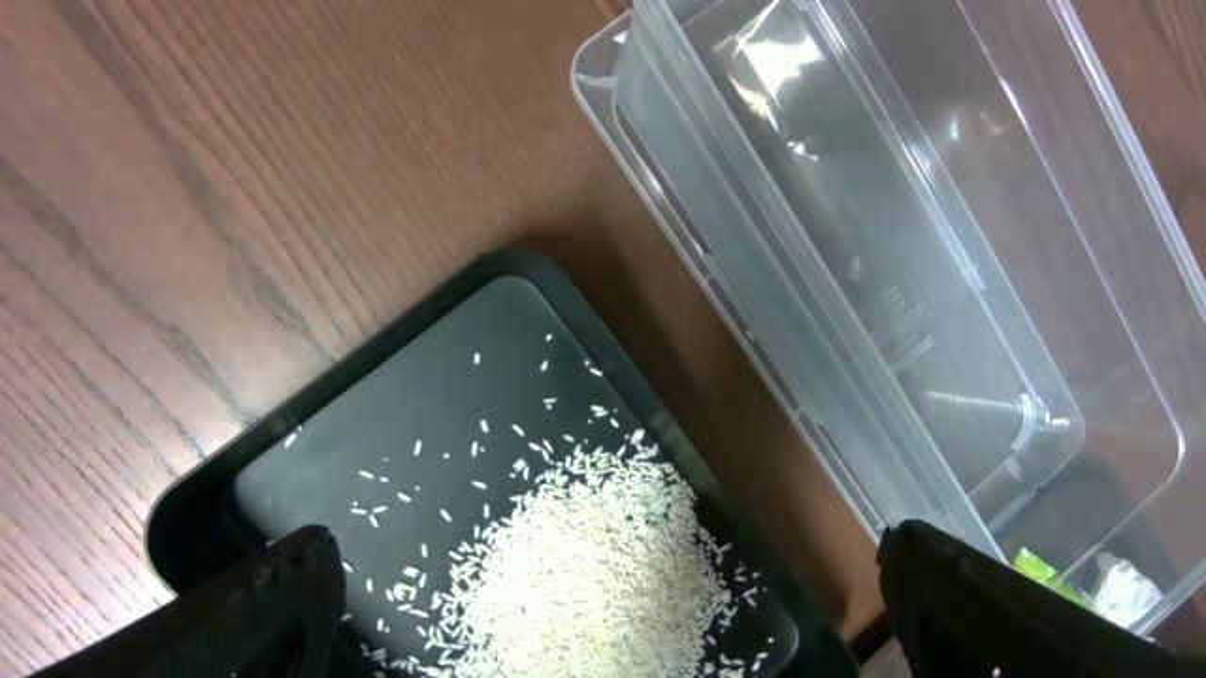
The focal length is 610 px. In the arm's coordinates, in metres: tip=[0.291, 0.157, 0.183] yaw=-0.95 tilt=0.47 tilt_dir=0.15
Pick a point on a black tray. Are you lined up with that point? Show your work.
Black tray: at (211, 524)
Where the gripper would land: (509, 396)
Offset right in the image ~ -0.128 m
Offset up in the image ~ -0.054 m
Image right, in the arm's axes = (cos(yaw), sin(yaw)) = (cos(-0.95), sin(-0.95)) = (0.582, -0.813)
Image up, in the arm's axes = (-sin(yaw), cos(yaw)) = (0.813, 0.582)
Move = offset right * image right + offset up * image up = -0.128 * (0.582, -0.813) + (-0.054) * (0.813, 0.582) = (-0.118, 0.073) m
Goal = tip + move = (0.291, 0.157) + (-0.118, 0.073) = (0.173, 0.230) m
Distance to move = sqrt((-0.118)**2 + 0.073**2) = 0.139 m
Lined up (within 0.02 m)? 0.139 >= 0.02, so no
